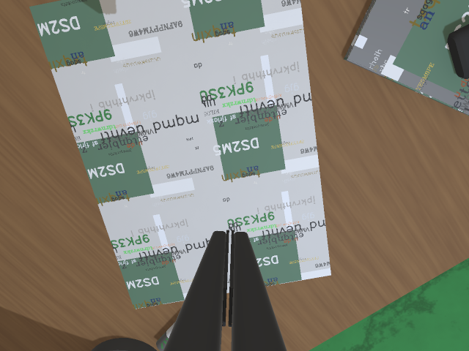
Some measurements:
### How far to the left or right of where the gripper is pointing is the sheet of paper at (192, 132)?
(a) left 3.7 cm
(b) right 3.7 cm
a

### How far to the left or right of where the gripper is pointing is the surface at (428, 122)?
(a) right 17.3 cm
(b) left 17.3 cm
a

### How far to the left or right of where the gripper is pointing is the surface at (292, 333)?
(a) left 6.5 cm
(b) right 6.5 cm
b

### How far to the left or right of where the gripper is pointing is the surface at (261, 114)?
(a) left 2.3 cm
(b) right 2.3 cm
b

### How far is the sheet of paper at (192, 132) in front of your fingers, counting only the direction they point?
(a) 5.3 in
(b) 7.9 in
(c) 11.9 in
b

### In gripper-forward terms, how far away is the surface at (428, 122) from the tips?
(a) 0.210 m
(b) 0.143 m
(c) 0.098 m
a

